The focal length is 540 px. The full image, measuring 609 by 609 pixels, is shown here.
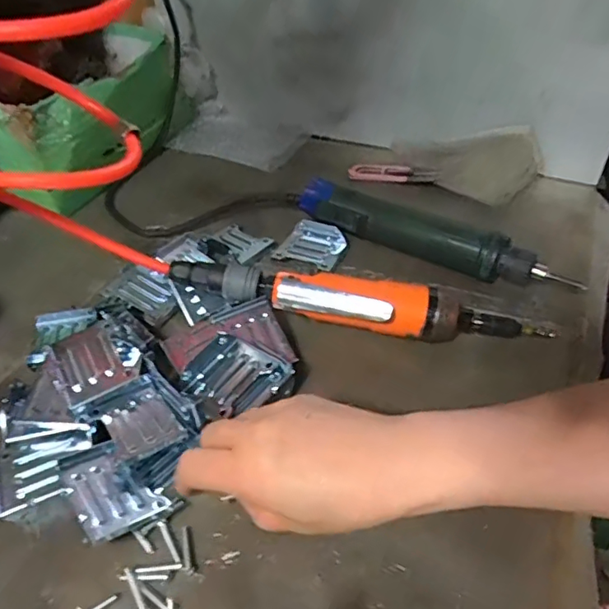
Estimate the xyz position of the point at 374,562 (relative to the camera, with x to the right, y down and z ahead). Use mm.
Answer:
(38, 142, 295)

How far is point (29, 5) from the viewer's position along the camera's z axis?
2.138 feet

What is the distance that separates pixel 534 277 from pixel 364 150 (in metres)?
0.28

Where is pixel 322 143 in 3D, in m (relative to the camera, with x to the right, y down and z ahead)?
(0.021, -0.195, 0.651)

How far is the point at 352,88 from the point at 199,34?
7.76 inches

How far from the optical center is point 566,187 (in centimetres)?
57.2

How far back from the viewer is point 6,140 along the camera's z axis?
518mm

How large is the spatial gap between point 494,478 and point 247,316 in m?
0.22

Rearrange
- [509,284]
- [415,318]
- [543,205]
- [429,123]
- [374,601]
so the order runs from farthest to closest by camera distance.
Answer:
[429,123]
[543,205]
[509,284]
[415,318]
[374,601]

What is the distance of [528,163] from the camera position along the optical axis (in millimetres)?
559

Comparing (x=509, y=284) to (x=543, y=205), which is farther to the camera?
(x=543, y=205)

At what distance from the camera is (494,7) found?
0.66 meters

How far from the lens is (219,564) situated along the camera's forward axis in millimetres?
297

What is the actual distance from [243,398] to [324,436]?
10.2cm

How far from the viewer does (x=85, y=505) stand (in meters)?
0.30

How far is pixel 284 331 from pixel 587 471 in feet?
0.72

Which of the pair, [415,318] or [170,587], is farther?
[415,318]

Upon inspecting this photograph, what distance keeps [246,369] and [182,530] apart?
4.31 inches

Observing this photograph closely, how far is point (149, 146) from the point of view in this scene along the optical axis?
64.6 centimetres

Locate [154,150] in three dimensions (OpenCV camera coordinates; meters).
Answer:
(-0.184, -0.189, 0.655)

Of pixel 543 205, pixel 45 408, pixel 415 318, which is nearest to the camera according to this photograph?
pixel 45 408

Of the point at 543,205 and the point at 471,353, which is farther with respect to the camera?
the point at 543,205

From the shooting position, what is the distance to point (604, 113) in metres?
0.51
